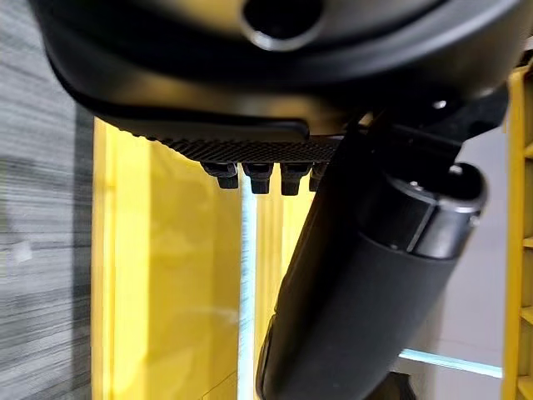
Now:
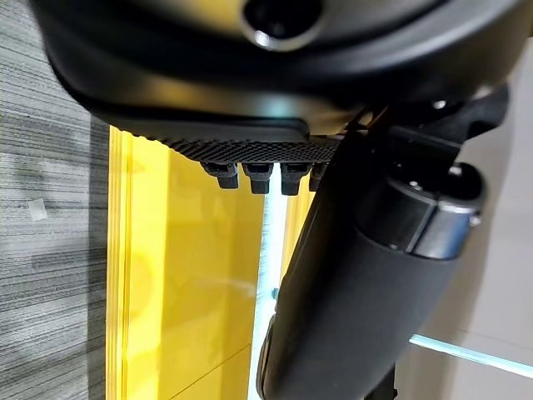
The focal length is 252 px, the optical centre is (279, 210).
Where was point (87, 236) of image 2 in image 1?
[71, 273]
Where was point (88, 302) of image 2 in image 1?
[72, 338]
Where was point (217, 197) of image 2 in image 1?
[197, 227]
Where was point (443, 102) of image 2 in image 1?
on the gripper
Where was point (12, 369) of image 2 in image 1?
out of view
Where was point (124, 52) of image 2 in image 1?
on the gripper
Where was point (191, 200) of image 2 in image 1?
[172, 231]
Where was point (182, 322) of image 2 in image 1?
[167, 351]
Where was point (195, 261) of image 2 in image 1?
[177, 289]
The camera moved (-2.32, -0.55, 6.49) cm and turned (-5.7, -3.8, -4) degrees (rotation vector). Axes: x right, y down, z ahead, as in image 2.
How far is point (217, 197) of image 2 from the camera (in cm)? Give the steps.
In image 1: (197, 227)
Lens distortion: small
Corrected for the turn = (197, 227) rotated by (5.7, 3.8, 4) degrees = (215, 197)
Disparity in x = 215 - 217 = -2 px, too small to triangulate
Depth by eye: about 70.7 cm
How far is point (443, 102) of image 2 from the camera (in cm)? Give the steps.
In image 1: it moves with the camera, so can't triangulate
Depth by eye: about 5.3 cm
